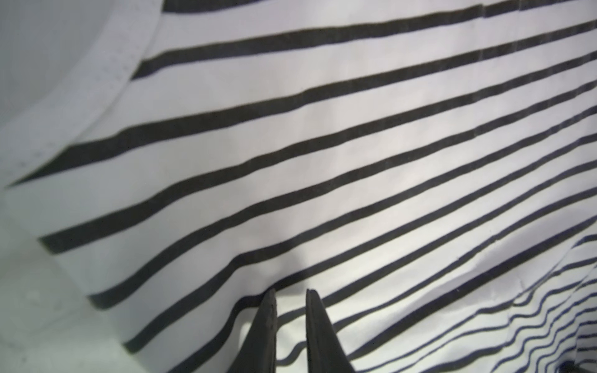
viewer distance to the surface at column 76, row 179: 6.6 centimeters
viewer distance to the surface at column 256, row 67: 7.3 centimeters
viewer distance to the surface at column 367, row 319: 12.3 centimeters
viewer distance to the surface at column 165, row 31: 6.4 centimeters
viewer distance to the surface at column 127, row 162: 7.0 centimeters
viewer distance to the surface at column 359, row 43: 8.2 centimeters
